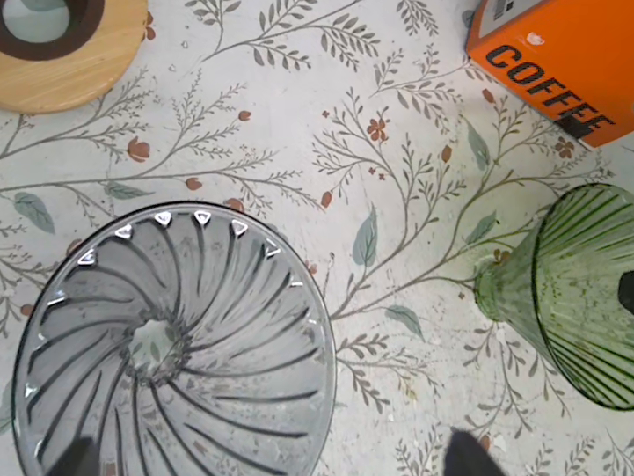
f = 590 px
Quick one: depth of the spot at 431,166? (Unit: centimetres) 35.5 cm
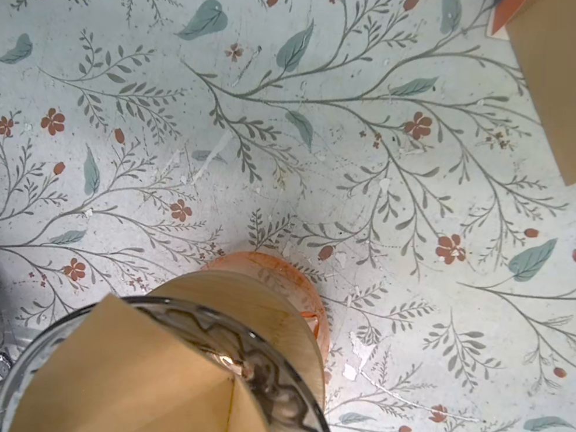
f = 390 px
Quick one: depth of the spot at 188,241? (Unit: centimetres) 27.0 cm
